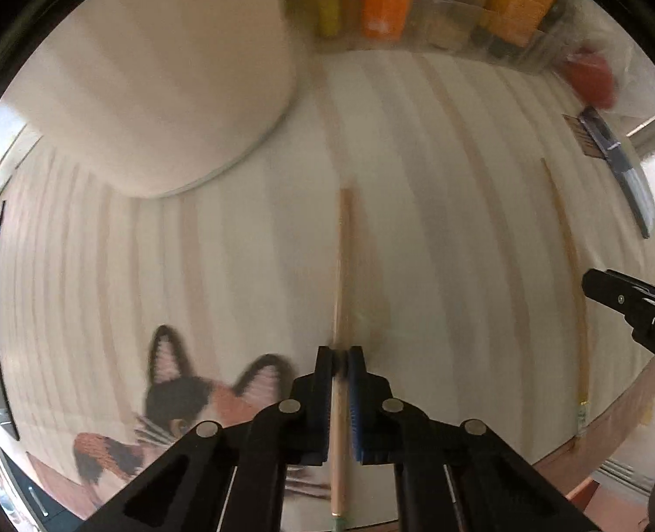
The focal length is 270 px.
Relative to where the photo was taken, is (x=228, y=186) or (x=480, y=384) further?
(x=228, y=186)

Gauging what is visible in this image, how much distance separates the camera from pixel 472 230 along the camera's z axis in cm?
13.0

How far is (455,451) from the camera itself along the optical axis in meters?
0.057

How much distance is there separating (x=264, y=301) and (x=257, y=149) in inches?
3.43

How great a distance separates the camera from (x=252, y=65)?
10.4cm

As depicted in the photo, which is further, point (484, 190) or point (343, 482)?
point (484, 190)

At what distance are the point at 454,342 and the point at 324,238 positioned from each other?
0.279ft

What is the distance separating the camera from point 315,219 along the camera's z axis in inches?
5.26

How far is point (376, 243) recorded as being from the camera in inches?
5.14

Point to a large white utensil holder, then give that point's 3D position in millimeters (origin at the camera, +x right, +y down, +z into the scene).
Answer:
(160,89), at (-68, -73, 75)

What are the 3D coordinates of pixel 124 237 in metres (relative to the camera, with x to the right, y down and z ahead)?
(-0.135, -0.021, 0.139)

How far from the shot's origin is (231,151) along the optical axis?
133 millimetres

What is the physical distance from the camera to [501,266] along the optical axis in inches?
4.96

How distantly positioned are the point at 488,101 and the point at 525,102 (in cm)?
4.6

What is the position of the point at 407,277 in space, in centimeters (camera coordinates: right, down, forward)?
(3.9, 0.6, 12.7)

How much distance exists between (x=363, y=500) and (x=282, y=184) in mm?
185

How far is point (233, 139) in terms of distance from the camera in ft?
0.417
